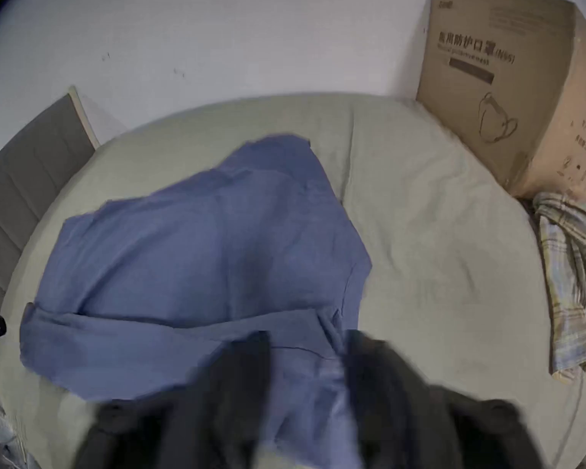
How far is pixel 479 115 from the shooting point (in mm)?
365

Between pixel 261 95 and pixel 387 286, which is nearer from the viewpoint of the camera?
pixel 387 286

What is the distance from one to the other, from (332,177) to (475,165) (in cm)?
36.5

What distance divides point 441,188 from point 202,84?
0.870 m

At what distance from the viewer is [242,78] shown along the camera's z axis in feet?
2.200

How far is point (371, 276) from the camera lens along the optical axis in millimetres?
223

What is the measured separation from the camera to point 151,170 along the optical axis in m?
0.425

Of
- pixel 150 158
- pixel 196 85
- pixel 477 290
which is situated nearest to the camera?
pixel 477 290

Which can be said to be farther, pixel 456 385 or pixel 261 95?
pixel 261 95

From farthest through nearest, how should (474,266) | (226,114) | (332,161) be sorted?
(226,114) → (332,161) → (474,266)

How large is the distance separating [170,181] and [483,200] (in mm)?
595

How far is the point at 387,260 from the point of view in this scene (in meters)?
0.234

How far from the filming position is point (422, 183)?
1.052 feet

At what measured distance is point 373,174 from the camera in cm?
33.7

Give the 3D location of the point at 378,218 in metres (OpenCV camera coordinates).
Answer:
(0.114, -0.022, 0.275)

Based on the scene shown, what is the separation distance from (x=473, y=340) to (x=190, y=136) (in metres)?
0.701

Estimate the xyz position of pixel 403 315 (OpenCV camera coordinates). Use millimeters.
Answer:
(112, 82, 192)

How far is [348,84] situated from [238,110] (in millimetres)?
425

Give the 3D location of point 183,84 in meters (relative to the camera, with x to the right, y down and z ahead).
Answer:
(-0.442, -0.595, 0.660)

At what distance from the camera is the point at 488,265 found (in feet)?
0.699

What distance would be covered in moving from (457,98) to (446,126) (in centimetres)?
10.7

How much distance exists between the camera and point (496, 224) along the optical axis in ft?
0.842

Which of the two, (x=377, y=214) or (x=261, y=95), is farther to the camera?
(x=261, y=95)
